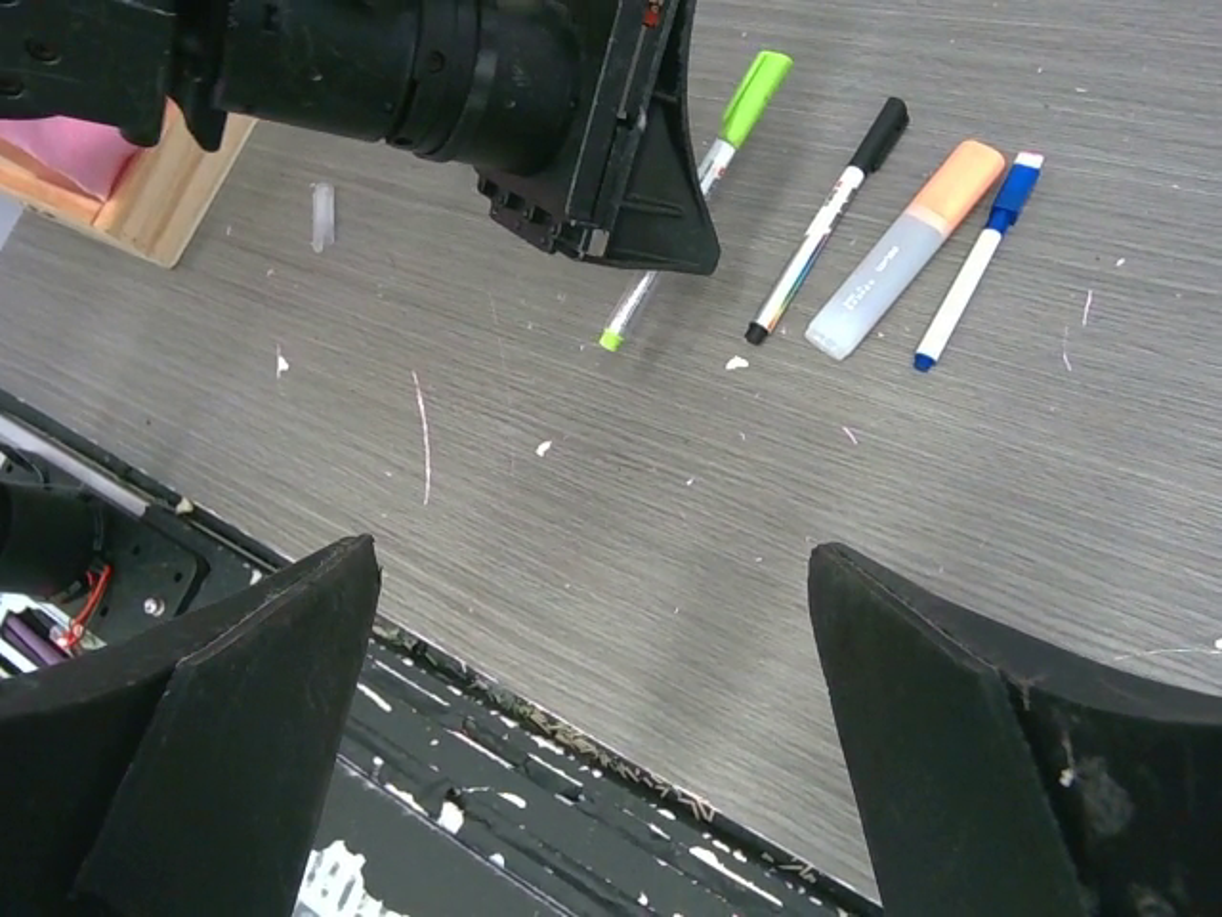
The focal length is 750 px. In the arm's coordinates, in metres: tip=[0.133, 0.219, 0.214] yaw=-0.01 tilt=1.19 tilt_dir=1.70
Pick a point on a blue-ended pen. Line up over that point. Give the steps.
Blue-ended pen: at (1024, 172)
Where the gripper would land: (746, 633)
Gap right in the picture ≈ 0.139 m
Gap up in the picture ≈ 0.196 m
Picture right, in the arm's axes = (cos(yaw), sin(yaw)) = (cos(-0.01), sin(-0.01)) = (1.000, -0.010)
Picture up, in the arm's axes = (-sin(yaw), cos(yaw)) = (0.010, 1.000)
Move = gap right × picture right + gap up × picture up = 0.139 × (1.000, -0.010) + 0.196 × (0.010, 1.000) = (0.141, 0.195) m
New position = tip + move = (0.133, 0.219) + (0.141, 0.195) = (0.274, 0.414) m
Distance to move = √(0.141² + 0.195²) = 0.241 m
Lined up before moving (within 0.02 m)? 0.241 ≥ 0.02, so no
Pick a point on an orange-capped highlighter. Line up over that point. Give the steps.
Orange-capped highlighter: at (974, 167)
Where the gripper would land: (746, 633)
Gap right in the picture ≈ 0.118 m
Gap up in the picture ≈ 0.201 m
Picture right, in the arm's axes = (cos(yaw), sin(yaw)) = (cos(-0.01), sin(-0.01)) = (1.000, -0.010)
Picture up, in the arm's axes = (-sin(yaw), cos(yaw)) = (0.010, 1.000)
Move = gap right × picture right + gap up × picture up = 0.118 × (1.000, -0.010) + 0.201 × (0.010, 1.000) = (0.120, 0.200) m
New position = tip + move = (0.133, 0.219) + (0.120, 0.200) = (0.253, 0.419) m
Distance to move = √(0.120² + 0.200²) = 0.233 m
Lined up before moving (within 0.02 m)? 0.233 ≥ 0.02, so no
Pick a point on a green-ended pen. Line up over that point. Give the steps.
Green-ended pen: at (770, 67)
Where the gripper would land: (746, 633)
Gap right in the picture ≈ 0.037 m
Gap up in the picture ≈ 0.217 m
Picture right, in the arm's axes = (cos(yaw), sin(yaw)) = (cos(-0.01), sin(-0.01)) = (1.000, -0.010)
Picture up, in the arm's axes = (-sin(yaw), cos(yaw)) = (0.010, 1.000)
Move = gap right × picture right + gap up × picture up = 0.037 × (1.000, -0.010) + 0.217 × (0.010, 1.000) = (0.039, 0.217) m
New position = tip + move = (0.133, 0.219) + (0.039, 0.217) = (0.172, 0.436) m
Distance to move = √(0.039² + 0.217²) = 0.220 m
Lined up before moving (within 0.02 m)? 0.220 ≥ 0.02, so no
